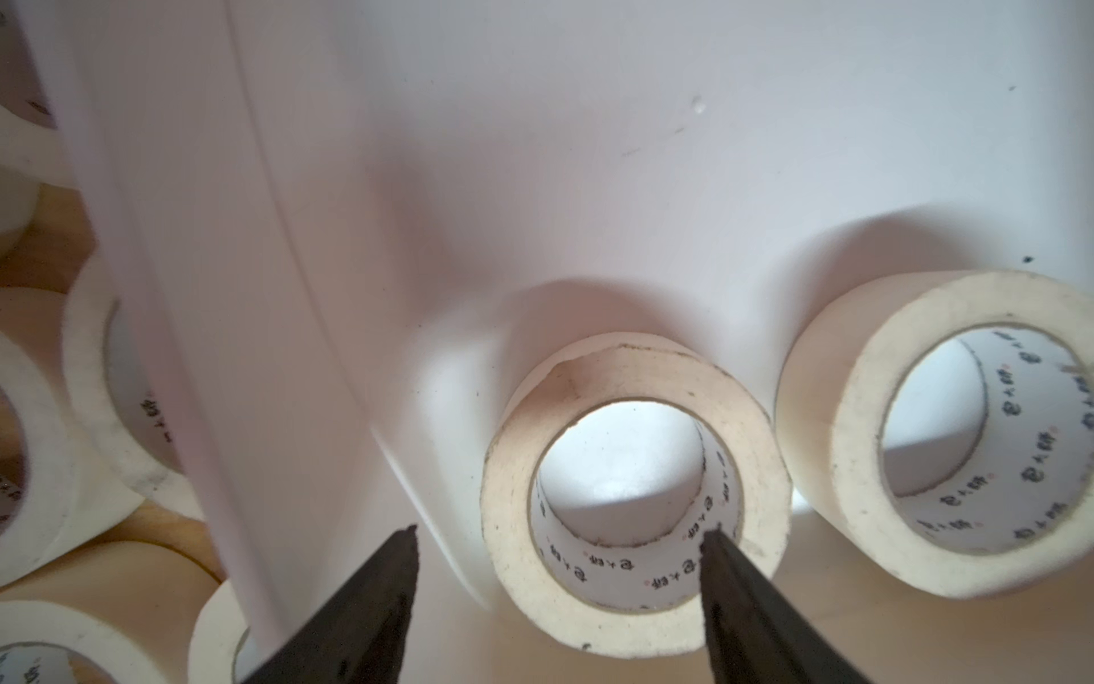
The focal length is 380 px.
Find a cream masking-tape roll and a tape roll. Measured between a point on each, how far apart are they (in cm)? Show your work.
Cream masking-tape roll: pixel (111, 604), depth ~ 15.8 cm
Tape roll: pixel (993, 521), depth ~ 15.3 cm
Offset across the image ~ 36.0 cm
Depth offset = 15.8 - 15.3 = 0.5 cm
Straight-line distance = sqrt(offset across the image**2 + depth offset**2) = sqrt(36.0**2 + 0.5**2) = 36.0 cm
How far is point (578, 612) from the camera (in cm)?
14.4
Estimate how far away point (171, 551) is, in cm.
18.5
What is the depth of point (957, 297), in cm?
13.0
